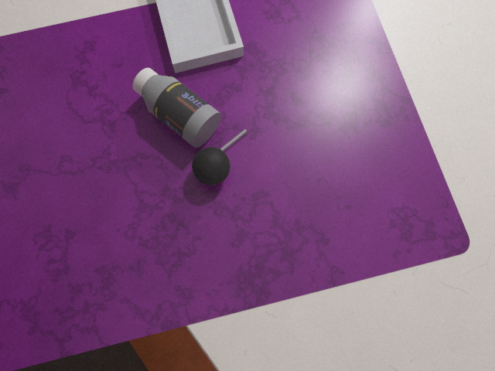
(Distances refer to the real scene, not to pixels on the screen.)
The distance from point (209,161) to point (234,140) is 6 centimetres.
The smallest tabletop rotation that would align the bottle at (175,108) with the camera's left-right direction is 39 deg.
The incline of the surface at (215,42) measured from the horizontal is 0 deg.
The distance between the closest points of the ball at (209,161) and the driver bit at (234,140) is 1 centimetre.
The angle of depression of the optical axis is 76 deg.
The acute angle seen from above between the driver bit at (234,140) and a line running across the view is 41 deg.
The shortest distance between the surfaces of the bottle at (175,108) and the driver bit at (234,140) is 2 centimetres.
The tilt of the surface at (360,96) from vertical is 90 deg.
